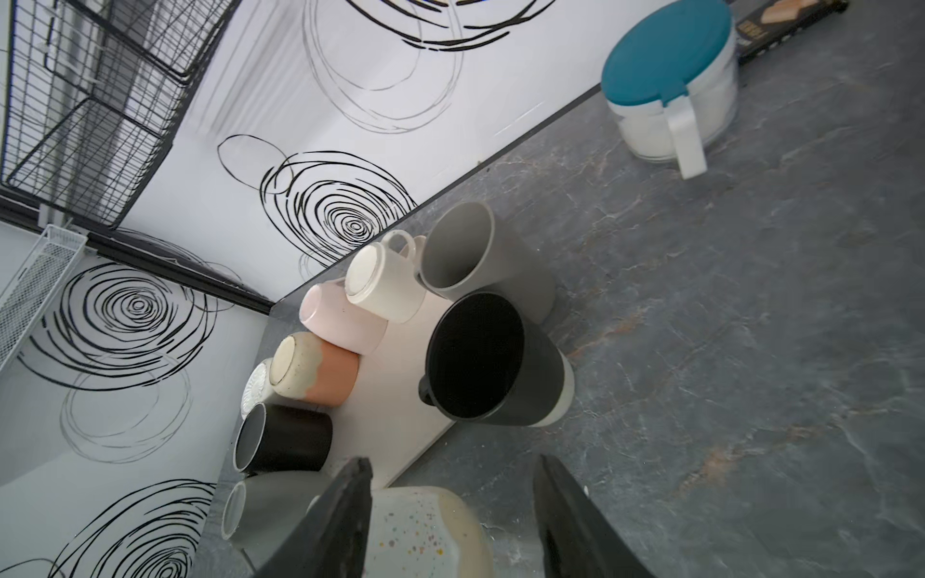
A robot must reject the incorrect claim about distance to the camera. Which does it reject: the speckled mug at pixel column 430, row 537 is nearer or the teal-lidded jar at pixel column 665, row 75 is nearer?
The teal-lidded jar is nearer.

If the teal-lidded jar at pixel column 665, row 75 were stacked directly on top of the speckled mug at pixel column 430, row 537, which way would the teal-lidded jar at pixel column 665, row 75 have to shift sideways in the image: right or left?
Left.

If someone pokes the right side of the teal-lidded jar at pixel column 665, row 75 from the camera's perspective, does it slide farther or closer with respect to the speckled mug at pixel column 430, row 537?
Closer.

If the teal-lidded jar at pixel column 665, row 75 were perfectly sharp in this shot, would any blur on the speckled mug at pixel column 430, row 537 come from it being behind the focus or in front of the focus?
In front of the focus.

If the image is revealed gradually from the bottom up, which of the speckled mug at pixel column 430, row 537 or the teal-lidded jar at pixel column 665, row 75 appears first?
The speckled mug.

